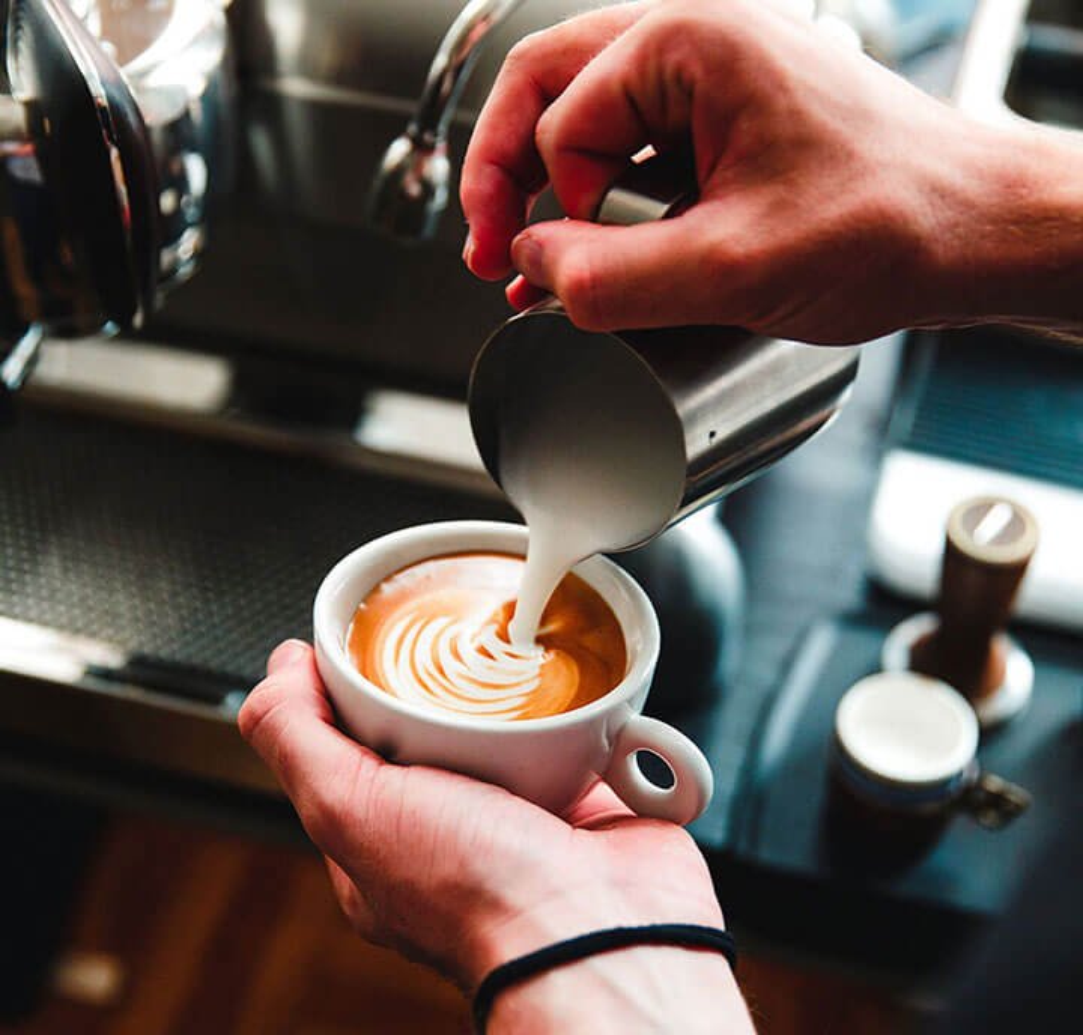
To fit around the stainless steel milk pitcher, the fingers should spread 9.5cm.
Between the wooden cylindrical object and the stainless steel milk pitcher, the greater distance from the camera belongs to the wooden cylindrical object.
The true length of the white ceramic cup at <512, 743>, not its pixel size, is 11.5cm.
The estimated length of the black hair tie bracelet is 6.6cm.
